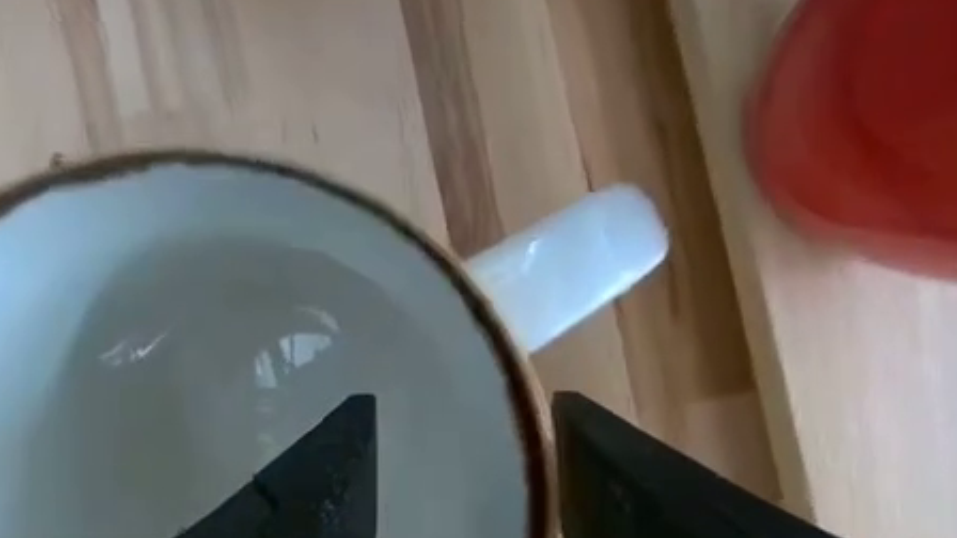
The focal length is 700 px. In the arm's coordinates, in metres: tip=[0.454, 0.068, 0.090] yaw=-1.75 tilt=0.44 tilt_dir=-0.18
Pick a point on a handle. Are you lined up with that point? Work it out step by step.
Handle: pixel (573, 261)
Going straight down, the gripper lands at: (470, 423)
Error right in the image ≈ 0.014 m
Error up in the image ≈ 0.024 m
Image right, in the arm's axes = (cos(yaw), sin(yaw)) = (cos(-1.75), sin(-1.75)) = (-0.178, -0.984)
Image up, in the arm's axes = (-sin(yaw), cos(yaw)) = (0.984, -0.178)
Move = error right · image right + error up · image up = 0.014 · (-0.178, -0.984) + 0.024 · (0.984, -0.178) = (0.021, -0.018) m
New position = tip + move = (0.454, 0.068) + (0.021, -0.018) = (0.475, 0.050) m
Length of the move = √(0.021² + (-0.018)²) = 0.028 m
Lined up (within 0.02 m)? 0.028 ≥ 0.02, so no
